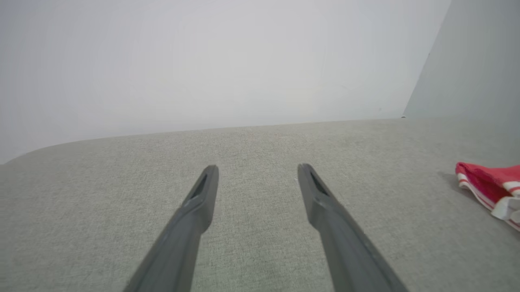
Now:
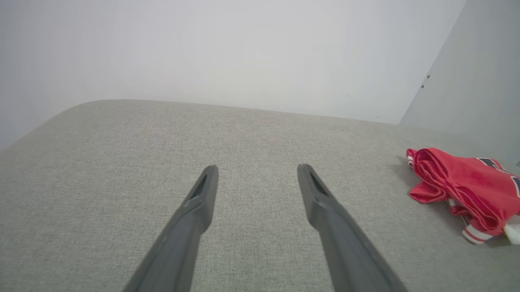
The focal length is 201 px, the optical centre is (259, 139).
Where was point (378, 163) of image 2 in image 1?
[424, 192]
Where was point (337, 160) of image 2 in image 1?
[369, 202]
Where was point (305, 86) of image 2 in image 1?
[296, 87]
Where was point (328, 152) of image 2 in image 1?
[353, 188]
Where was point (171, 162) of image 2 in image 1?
[115, 266]
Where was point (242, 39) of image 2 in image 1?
[211, 42]
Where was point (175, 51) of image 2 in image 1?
[129, 69]
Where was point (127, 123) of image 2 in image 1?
[59, 189]
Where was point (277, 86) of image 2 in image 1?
[263, 92]
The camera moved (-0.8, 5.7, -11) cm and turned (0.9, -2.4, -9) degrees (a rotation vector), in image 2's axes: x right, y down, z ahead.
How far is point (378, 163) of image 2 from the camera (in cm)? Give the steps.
Same point in image 1: (424, 192)
Lens distortion: small
With the camera's turn undone = (424, 192) rotated by (-0.9, 2.4, 9) degrees = (428, 224)
Parallax in y = 224 - 163 = 61 px
Pixels from centre = 224 - 139 = 85 px
Depth = (focal length * move down - pixels from centre * move ahead) / parallax = (201 * 5.7 - 85 * (-11)) / 61 = (1145.7 - (-935)) / 61 = 2080.7 / 61 = 34.1 cm
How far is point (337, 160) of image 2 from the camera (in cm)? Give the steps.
Same point in image 1: (369, 202)
Lens distortion: small
With the camera's turn undone = (369, 202) rotated by (-0.9, 2.4, 9) degrees = (369, 225)
Parallax in y = 225 - 160 = 65 px
Pixels from centre = 225 - 139 = 86 px
Depth = (focal length * move down - pixels from centre * move ahead) / parallax = (201 * 5.7 - 86 * (-11)) / 65 = (1145.7 - (-946)) / 65 = 2091.7 / 65 = 32.2 cm
